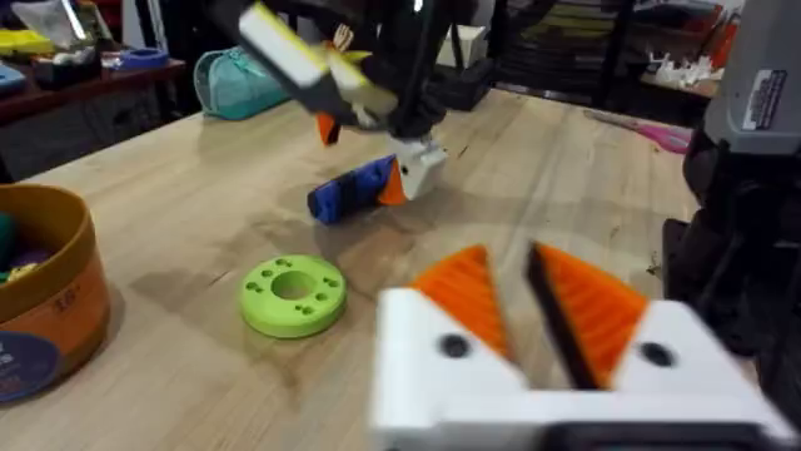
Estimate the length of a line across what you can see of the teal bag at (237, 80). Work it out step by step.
Real span: about 10.7 cm
Opposite edges: (227, 49), (250, 116)
Span in the image = sqrt((250 - 227)^2 + (116 - 49)^2) = 71 px
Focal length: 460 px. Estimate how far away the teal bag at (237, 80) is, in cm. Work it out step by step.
Depth = focal length * real span / span in the image = 460 * 10.7 / 71 = 69.3 cm
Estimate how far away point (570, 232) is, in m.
0.521
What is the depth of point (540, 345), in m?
0.375
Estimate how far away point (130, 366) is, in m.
0.333
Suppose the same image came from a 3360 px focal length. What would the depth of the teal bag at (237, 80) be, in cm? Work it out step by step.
Depth = focal length * real span / span in the image = 3360 * 10.7 / 71 = 506.4 cm
